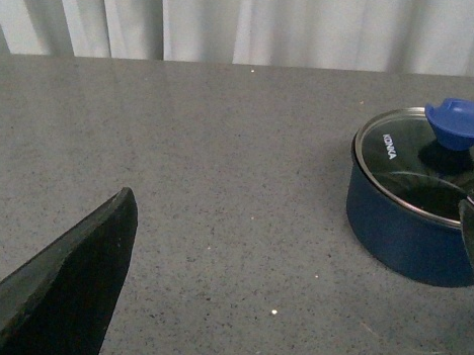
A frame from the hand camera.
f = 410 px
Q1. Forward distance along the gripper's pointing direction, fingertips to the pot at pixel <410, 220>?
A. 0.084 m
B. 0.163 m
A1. B

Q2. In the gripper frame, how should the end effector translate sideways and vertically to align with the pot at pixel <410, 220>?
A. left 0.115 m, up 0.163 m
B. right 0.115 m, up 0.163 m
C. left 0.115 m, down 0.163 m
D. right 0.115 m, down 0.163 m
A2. D

